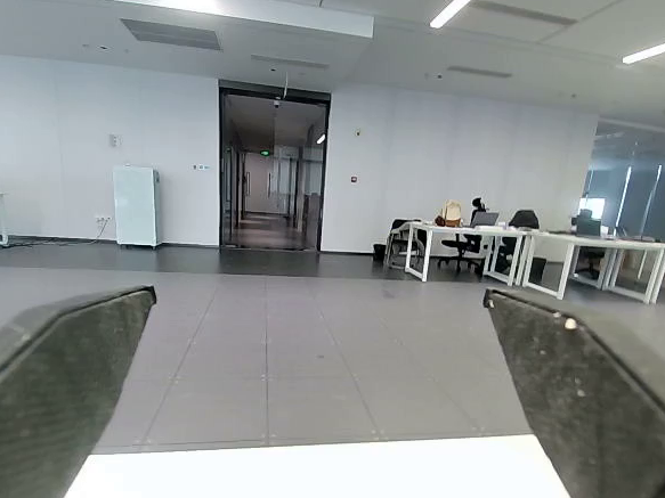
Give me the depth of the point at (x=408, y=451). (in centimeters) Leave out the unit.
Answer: 37.0
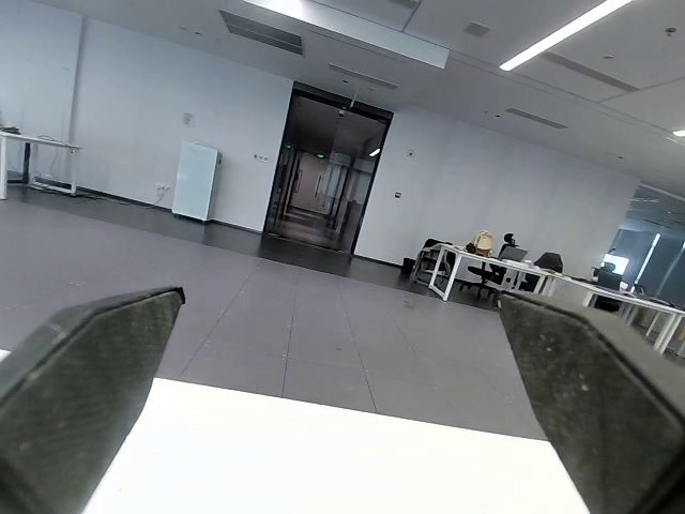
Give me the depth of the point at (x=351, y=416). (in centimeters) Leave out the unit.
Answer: 39.6
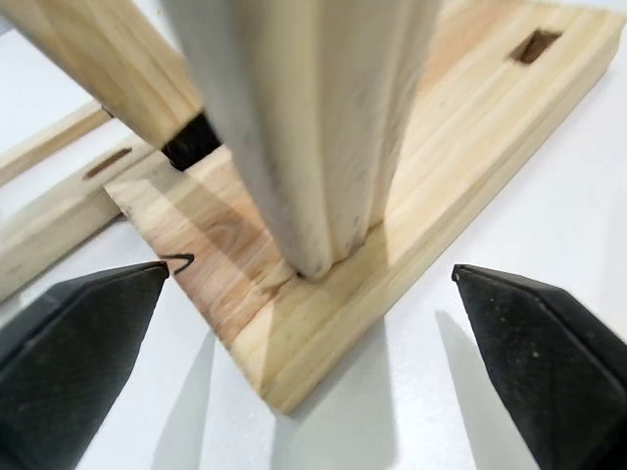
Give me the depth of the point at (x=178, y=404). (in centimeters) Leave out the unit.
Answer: 12.1
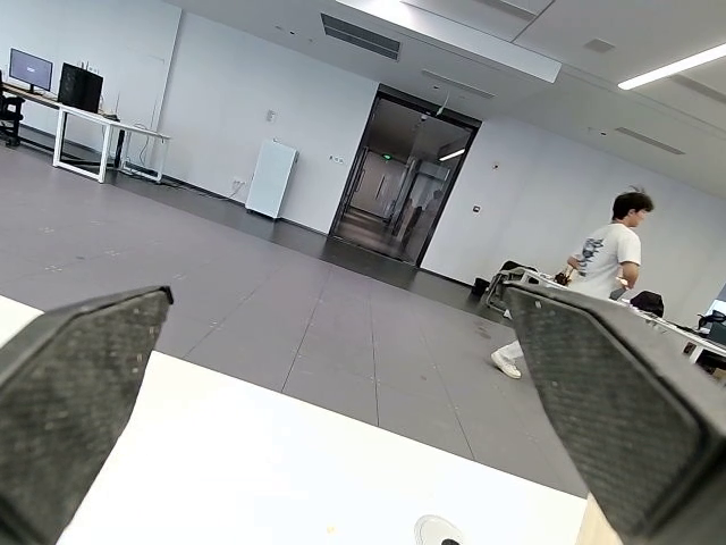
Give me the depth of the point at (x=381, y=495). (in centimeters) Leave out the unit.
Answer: 35.2
